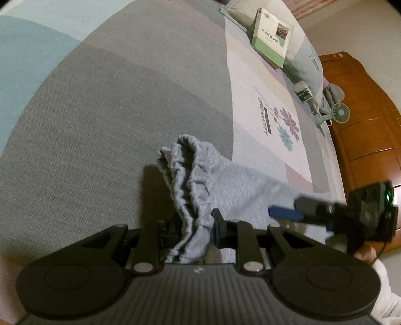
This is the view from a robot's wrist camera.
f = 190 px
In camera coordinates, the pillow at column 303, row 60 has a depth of 26 in.
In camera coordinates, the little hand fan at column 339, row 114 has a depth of 28 in.
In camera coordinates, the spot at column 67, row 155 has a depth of 5 in.
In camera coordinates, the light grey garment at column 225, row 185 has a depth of 8 in.
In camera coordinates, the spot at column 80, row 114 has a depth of 5 in.
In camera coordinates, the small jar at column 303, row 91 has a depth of 26 in.
